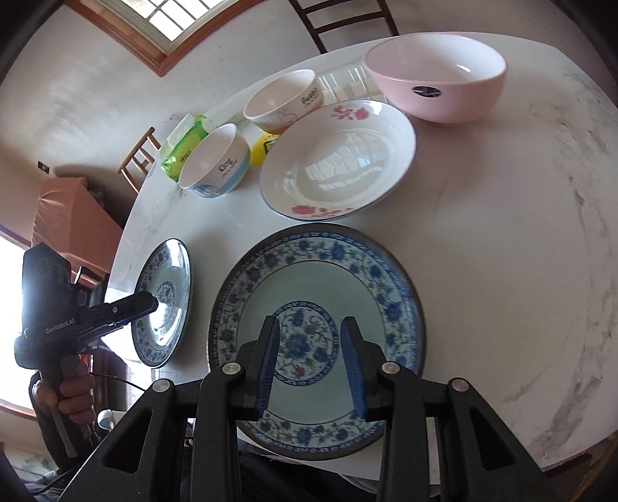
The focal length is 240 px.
What's the distance from my viewpoint to pixel (x=257, y=160)?
(A) 13 inches
(B) 28 inches
A
What's the range from the camera to pixel (x=345, y=266)?
(A) 54 inches
(B) 7 inches
(C) 28 inches
(D) 14 inches
B
Of pixel (x=268, y=94) and pixel (x=348, y=450), which one is farther from the camera?
(A) pixel (x=348, y=450)
(B) pixel (x=268, y=94)
B
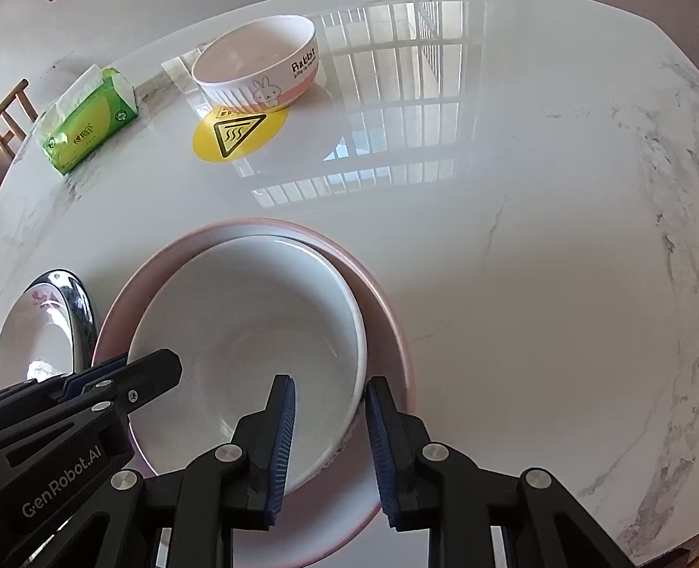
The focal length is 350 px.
What's the distance from my viewpoint to pixel (x=536, y=102)?
(A) 10 inches
(B) 15 inches
A
What's the range from the camera to pixel (x=404, y=177)?
(A) 20 inches
(B) 9 inches
B
Of pixel (x=468, y=450) and pixel (x=293, y=125), which one is farther from the camera?
(A) pixel (x=468, y=450)
(B) pixel (x=293, y=125)
B
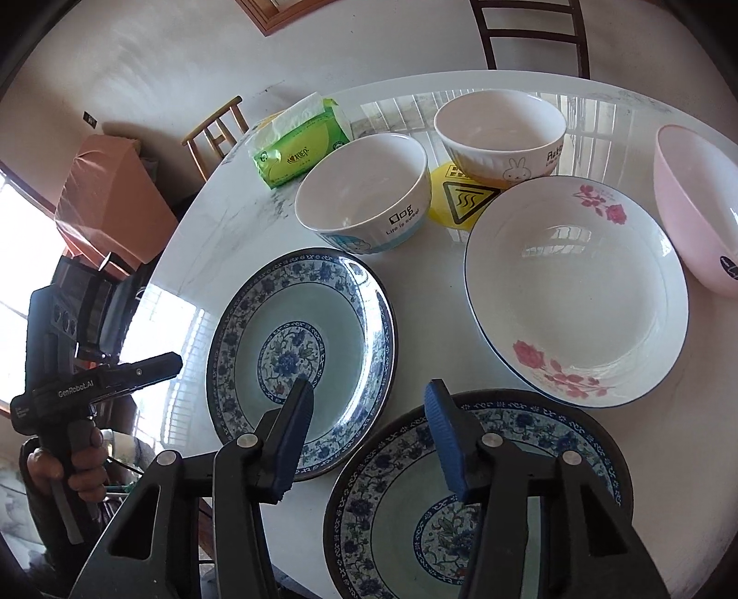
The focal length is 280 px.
What's the distance from my viewpoint to pixel (x=377, y=395)?
(A) 2 inches
(B) 14 inches
(C) 3 inches
(D) 7 inches
D
What's the range from the camera to pixel (x=181, y=243)?
(A) 35 inches
(B) 18 inches
B
Of pixel (x=526, y=251) and pixel (x=169, y=273), which one is farther from the camera?
(A) pixel (x=526, y=251)
(B) pixel (x=169, y=273)
B
